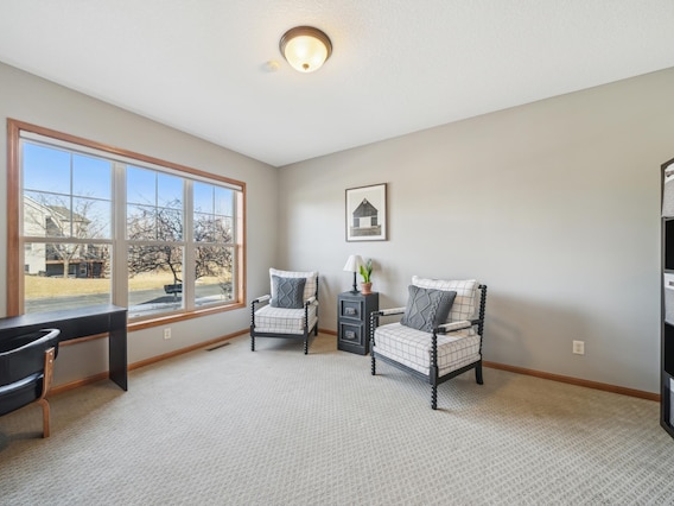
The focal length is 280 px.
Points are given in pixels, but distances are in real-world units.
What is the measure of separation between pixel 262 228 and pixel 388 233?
2012 millimetres

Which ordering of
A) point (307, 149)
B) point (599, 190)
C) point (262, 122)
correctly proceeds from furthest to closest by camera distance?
point (307, 149) → point (262, 122) → point (599, 190)

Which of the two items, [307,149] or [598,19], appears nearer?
[598,19]

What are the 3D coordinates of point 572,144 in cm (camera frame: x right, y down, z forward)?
(213, -99, 269)

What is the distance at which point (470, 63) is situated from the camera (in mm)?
2227

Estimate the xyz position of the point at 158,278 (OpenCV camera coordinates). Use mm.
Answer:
(-2103, 299, 3225)

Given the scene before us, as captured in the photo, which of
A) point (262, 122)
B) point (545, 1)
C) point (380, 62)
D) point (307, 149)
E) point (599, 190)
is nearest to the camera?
point (545, 1)

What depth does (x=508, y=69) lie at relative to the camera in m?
2.31

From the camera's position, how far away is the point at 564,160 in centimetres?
272

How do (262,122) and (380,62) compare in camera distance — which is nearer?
(380,62)

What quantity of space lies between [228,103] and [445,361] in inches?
120

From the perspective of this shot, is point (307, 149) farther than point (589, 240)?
Yes

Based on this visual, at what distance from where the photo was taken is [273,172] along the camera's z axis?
4683 mm

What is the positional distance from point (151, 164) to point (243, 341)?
2435 mm

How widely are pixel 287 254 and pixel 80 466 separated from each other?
3.36m

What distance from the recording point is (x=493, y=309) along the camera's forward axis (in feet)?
10.0

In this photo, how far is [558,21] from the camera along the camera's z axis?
1853mm

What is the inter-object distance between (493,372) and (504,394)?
0.49 metres

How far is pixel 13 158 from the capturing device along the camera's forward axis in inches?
83.6

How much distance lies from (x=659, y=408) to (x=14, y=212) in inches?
207

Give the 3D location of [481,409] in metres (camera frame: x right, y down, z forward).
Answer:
(1.10, 1.21, 2.25)

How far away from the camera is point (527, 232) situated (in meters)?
2.89

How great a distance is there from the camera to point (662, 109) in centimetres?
240
